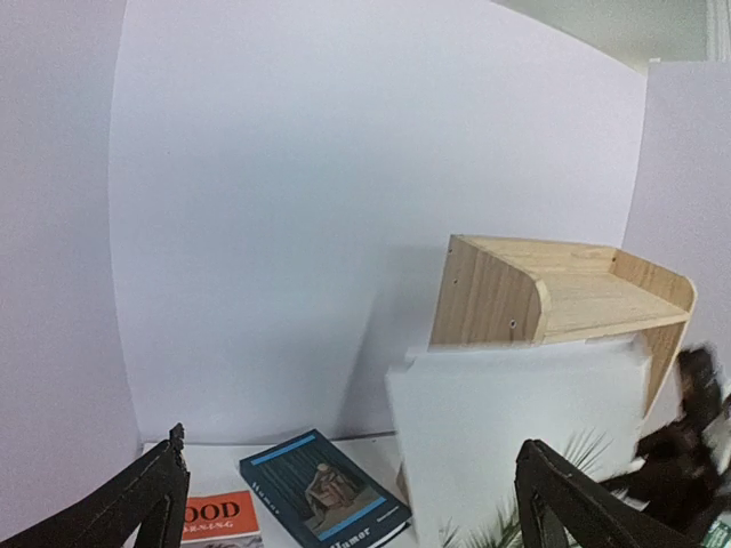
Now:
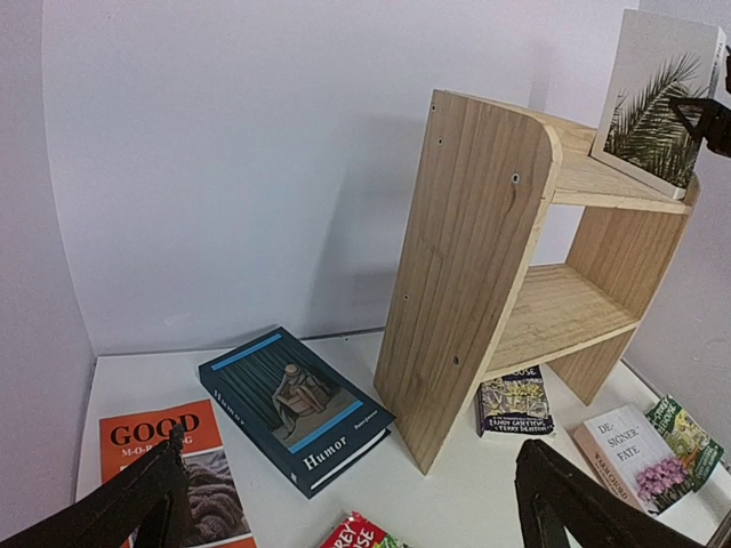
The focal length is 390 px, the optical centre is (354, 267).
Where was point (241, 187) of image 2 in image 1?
[283, 309]
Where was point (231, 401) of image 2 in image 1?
[268, 492]
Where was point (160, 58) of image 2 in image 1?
[213, 193]
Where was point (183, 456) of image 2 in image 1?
[223, 537]
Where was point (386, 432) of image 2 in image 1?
[406, 524]
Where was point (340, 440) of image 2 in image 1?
[364, 530]
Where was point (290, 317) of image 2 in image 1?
[324, 420]
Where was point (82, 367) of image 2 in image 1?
[131, 451]
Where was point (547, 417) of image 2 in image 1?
hidden
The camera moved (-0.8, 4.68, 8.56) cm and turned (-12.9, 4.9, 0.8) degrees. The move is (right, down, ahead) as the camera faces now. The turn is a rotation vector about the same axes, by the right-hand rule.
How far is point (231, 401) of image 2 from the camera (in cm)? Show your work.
Same point in image 1: (268, 492)
Lens distortion: too large to triangulate
Depth by eye ≈ 52.9 cm
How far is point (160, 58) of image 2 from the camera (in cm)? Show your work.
Same point in image 1: (213, 193)
Lens distortion: too large to triangulate
Depth by eye ≈ 42.8 cm
